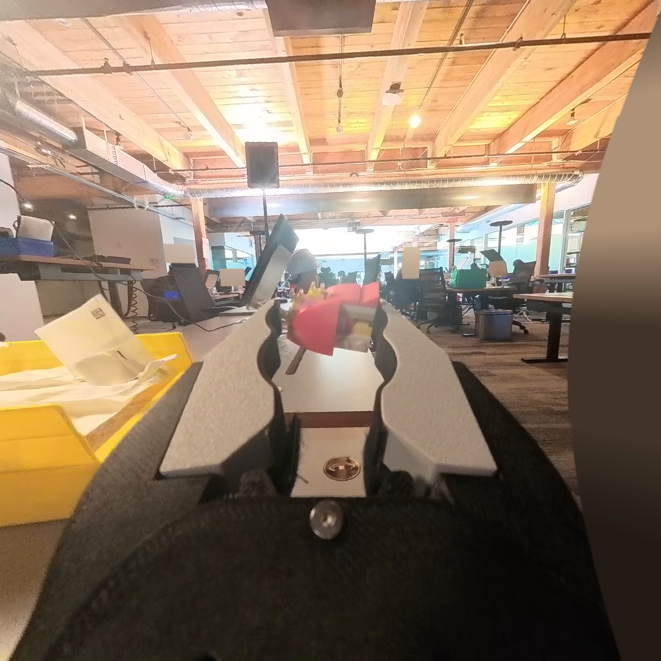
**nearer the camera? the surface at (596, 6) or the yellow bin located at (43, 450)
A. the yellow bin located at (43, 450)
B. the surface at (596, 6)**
A. the yellow bin located at (43, 450)

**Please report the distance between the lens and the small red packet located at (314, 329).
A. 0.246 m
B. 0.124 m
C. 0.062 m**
B. 0.124 m

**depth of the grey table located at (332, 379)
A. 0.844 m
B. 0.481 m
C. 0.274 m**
B. 0.481 m

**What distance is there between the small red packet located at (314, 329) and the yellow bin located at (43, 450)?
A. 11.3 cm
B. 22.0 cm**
B. 22.0 cm

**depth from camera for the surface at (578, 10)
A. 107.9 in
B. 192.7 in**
A. 107.9 in

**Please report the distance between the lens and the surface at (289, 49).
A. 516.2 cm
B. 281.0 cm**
B. 281.0 cm

